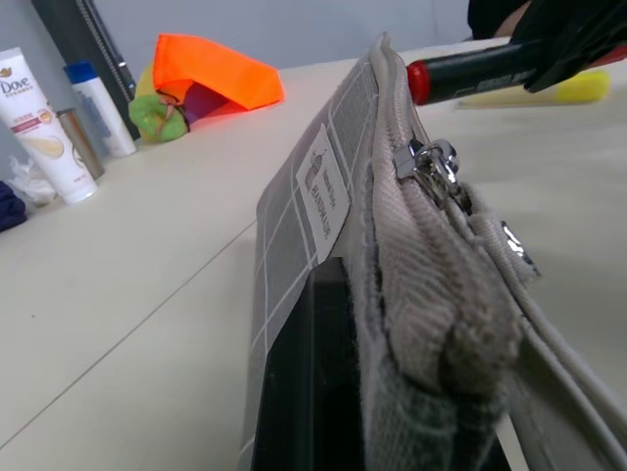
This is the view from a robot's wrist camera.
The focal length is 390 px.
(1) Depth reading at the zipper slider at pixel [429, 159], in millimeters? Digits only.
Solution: 79
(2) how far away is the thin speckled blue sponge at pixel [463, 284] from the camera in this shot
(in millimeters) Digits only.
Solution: no thin speckled blue sponge visible
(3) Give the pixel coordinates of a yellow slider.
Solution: not visible
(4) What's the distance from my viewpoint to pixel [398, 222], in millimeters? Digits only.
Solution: 69
